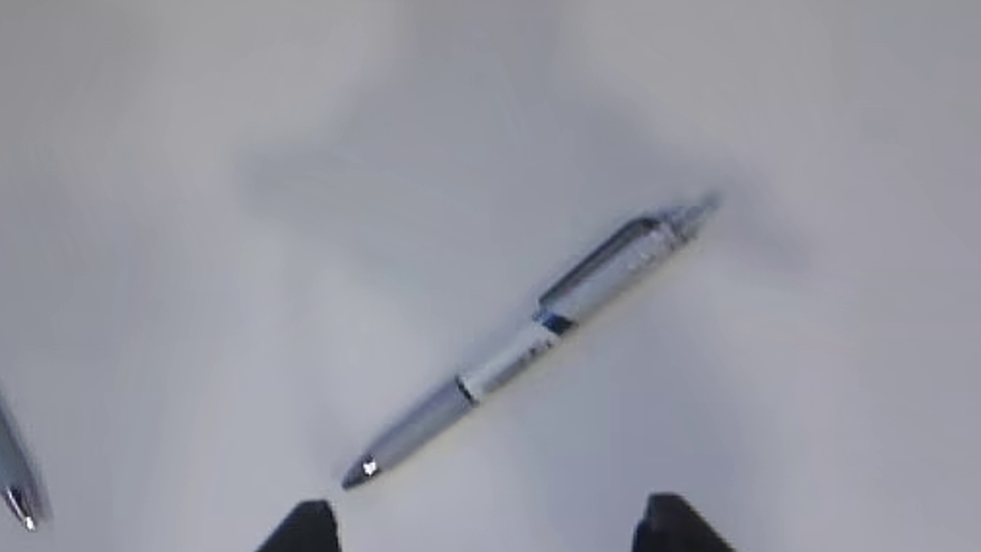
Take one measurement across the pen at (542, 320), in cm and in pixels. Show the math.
Physical size ≈ 14.8 cm
Opposite edges: (348, 471), (703, 197)
Apparent size = √((703 − 348)² + (471 − 197)²) = 448 px
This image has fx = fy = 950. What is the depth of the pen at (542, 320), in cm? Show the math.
Depth = focal length × physical size / apparent size = 950 × 14.8 / 448 = 31.4 cm
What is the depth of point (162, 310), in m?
0.346
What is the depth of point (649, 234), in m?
0.294
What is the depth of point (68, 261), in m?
0.356
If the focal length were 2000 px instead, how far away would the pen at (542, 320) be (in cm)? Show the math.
Depth = focal length × physical size / apparent size = 2000 × 14.8 / 448 = 66.1 cm
